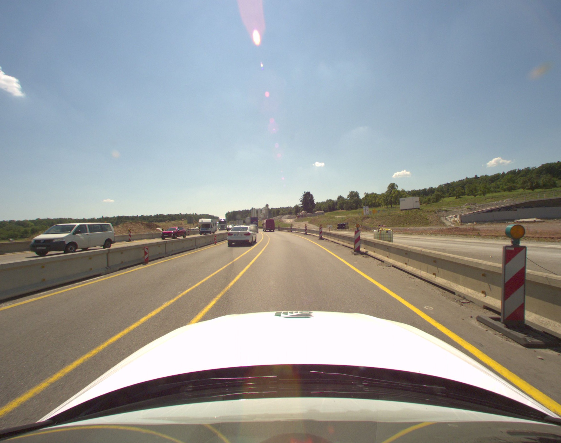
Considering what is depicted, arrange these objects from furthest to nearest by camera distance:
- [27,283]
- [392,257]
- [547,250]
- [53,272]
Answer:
[547,250], [392,257], [53,272], [27,283]

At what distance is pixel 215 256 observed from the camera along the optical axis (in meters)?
11.3

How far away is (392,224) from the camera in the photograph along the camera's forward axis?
174ft

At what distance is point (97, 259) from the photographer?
7.59m

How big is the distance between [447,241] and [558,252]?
716 centimetres

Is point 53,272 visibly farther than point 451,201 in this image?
No

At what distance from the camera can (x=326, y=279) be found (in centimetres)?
626

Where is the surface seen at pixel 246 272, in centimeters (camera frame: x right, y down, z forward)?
(-106, 160, 739)

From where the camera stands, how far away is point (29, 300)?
5064 millimetres

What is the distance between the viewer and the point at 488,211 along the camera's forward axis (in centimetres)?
4570

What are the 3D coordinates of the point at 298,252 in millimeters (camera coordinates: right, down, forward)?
(953, 1620, 12086)

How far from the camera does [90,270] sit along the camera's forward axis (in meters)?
7.28

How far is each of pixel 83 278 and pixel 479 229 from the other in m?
42.6

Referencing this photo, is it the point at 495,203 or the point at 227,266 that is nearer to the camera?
the point at 227,266

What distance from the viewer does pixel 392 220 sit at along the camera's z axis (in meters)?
54.1

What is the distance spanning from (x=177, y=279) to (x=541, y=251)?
58.4 ft

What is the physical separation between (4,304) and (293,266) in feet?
22.3

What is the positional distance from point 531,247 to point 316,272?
15955 mm

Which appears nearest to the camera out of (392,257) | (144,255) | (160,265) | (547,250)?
(392,257)

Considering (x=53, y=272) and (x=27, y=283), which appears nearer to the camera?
(x=27, y=283)

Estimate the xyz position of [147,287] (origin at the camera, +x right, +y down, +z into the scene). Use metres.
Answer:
(-3.29, 1.61, 5.91)

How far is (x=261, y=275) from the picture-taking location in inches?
272

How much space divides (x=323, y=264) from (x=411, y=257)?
2.92 m
